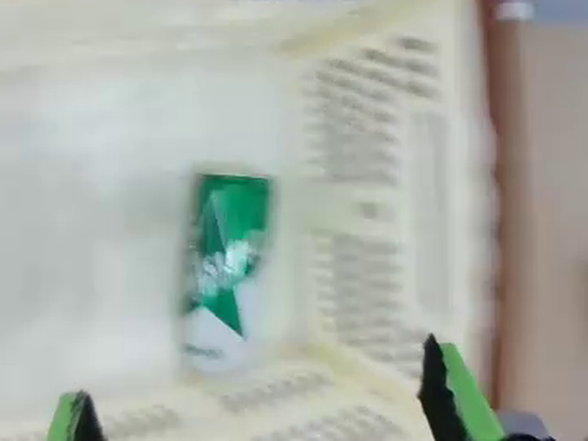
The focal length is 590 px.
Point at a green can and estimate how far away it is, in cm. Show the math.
Pixel: (222, 306)
Opposite edges: (220, 371), (231, 175)
Apparent size = sqrt((231 - 220)**2 + (371 - 175)**2) = 196 px
True size ~ 14.1 cm
Depth = focal length * true size / apparent size = 590 * 14.1 / 196 = 42.4 cm
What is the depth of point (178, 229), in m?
0.41
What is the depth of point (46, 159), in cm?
37.5
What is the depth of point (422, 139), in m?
0.29
